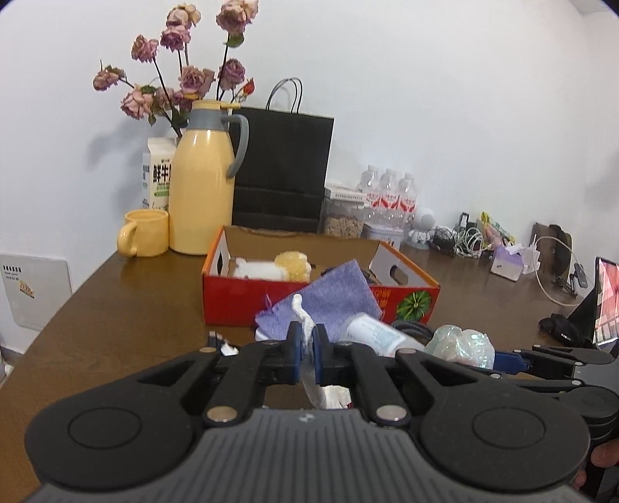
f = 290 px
How much distance separates the camera from the yellow mug at (145, 232)?
Options: 49.4 cm | 95.9 cm
49.4 cm
From where this photo was taken, how far away is point (345, 49)?
Options: 32.4 cm | 68.2 cm | 301.3 cm | 143.3 cm
68.2 cm
Which of the yellow thermos jug at (203, 186) or the red cardboard box at (240, 298) is the shorter distance from the camera?
Options: the yellow thermos jug | the red cardboard box
the red cardboard box
What's the depth to point (282, 369)?
Options: 6.1 cm | 9.2 cm
9.2 cm
which one is more distant point (247, 425) or point (536, 288)
Options: point (536, 288) | point (247, 425)
point (536, 288)
Ranking point (266, 332) and point (63, 284) by distance from the camera, which comes out farther?
Options: point (63, 284) | point (266, 332)
point (63, 284)
If I'm looking through this camera, how far away is point (528, 239)?
Options: 28.2 cm | 55.0 cm | 107.3 cm
107.3 cm
